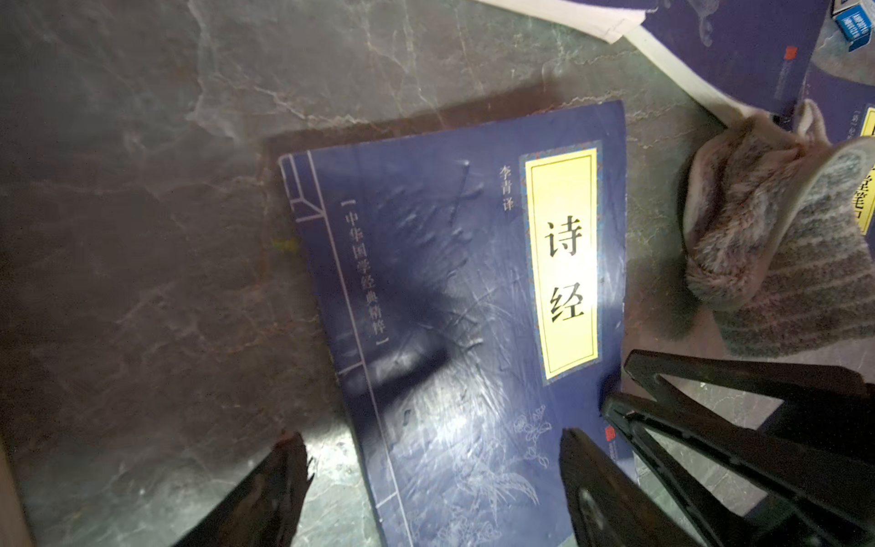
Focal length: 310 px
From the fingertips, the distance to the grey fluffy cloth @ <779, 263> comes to 21.6 cm.
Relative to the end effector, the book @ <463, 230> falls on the right.
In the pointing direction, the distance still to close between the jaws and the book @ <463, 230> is 5.0 cm.
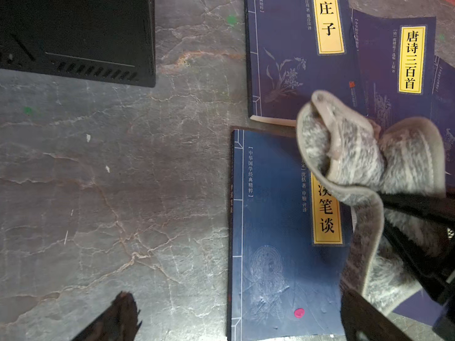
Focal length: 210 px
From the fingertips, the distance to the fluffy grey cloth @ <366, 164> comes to 12.2 cm.
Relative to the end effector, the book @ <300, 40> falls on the right.
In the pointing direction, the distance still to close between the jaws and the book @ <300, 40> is 22.9 cm.
